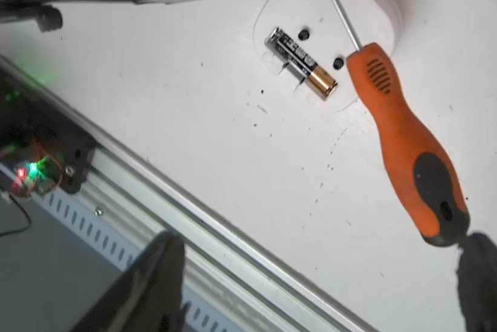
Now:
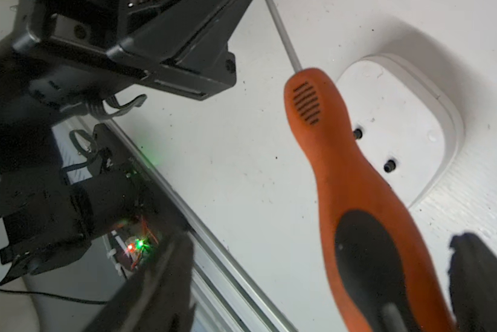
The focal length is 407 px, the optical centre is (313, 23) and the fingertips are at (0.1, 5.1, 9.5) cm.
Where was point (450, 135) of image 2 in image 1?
[395, 31]
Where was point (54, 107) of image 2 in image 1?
out of view
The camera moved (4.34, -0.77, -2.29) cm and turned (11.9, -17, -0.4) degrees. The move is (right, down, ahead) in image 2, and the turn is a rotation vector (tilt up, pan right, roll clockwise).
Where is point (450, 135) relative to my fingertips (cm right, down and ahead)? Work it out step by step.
Same point in image 1: (395, 31)
Lens distortion: small
Without the rotation = (395, 31) rotated by (-11.9, 17, 0.4) degrees = (538, 125)
Parallax in x = 538 − 450 = 88 px
Pixels from centre = 538 − 313 = 225 px
Depth = (focal length × move right − pixels from centre × move ahead) ÷ parallax = (407 × 4.34 − 225 × (-2.29)) ÷ 88 = (1766.38 − (-515.25)) ÷ 88 = 2281.63 ÷ 88 = 25.9 cm
Right of the camera ≈ 8.7 cm
Down from the camera ≈ 6.6 cm
From the fingertips = (right, down, depth) − fingertips = (8.7, 6.6, 25.9) − (0.1, 5.1, 9.5) = (8.6, 1.5, 16.4) cm
Between the fingers? no
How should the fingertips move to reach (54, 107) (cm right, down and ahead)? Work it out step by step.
Same point in image 1: out of view, so can't triangulate
Estimated depth ≈ 21.4 cm
Right of the camera ≈ -13.7 cm
Down from the camera ≈ 4.1 cm
From the fingertips = (right, down, depth) − fingertips = (-13.7, 4.1, 21.4) − (0.1, 5.1, 9.5) = (-13.8, -1.0, 11.9) cm
Between the fingers? no
